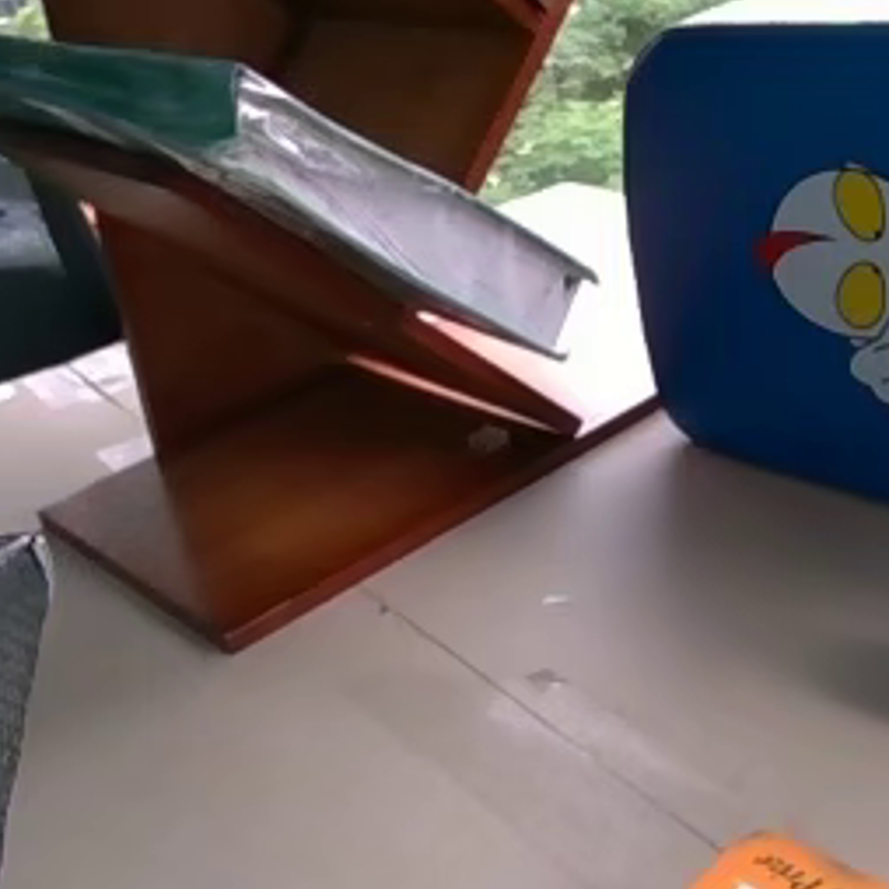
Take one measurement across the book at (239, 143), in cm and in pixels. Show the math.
Real size ≈ 3.2 cm
Opposite edges: (220, 187), (268, 78)
Size in the image = √((268 - 220)² + (187 - 78)²) = 119 px
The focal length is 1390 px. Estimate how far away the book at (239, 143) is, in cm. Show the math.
Depth = focal length · real size / size in the image = 1390 · 3.2 / 119 = 37.4 cm
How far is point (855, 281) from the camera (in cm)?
44.4
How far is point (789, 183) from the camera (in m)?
0.45
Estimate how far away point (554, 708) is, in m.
0.41
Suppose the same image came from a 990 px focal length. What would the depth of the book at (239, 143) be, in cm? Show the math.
Depth = focal length · real size / size in the image = 990 · 3.2 / 119 = 26.6 cm
